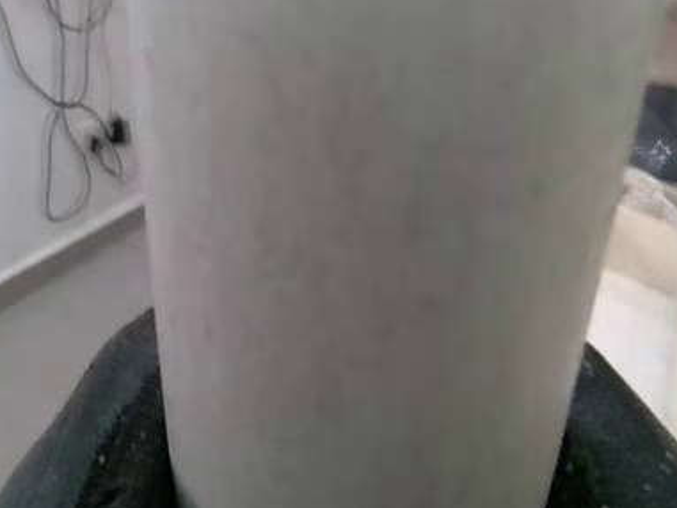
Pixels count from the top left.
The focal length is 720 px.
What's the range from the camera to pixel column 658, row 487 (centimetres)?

6.3

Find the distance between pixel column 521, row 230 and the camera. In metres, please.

0.057

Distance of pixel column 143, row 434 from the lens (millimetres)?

65

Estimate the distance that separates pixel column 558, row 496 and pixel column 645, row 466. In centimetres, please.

0.8

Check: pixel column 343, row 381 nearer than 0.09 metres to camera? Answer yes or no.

yes

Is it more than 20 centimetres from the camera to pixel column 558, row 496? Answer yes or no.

no

